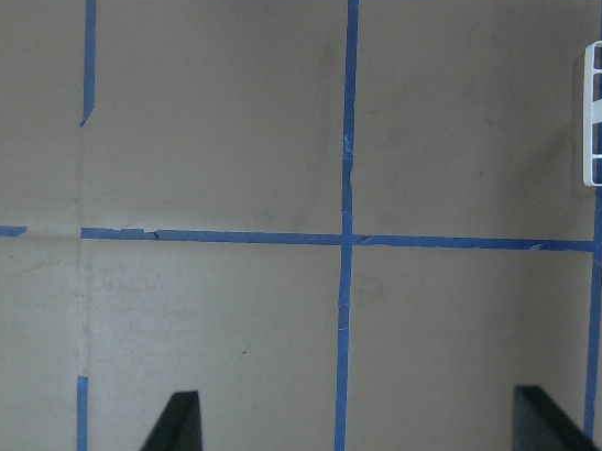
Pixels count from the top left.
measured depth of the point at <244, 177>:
0.479 m.
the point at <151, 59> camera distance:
0.475 m.
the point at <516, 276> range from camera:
0.477 m.
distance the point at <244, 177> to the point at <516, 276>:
0.271 m.
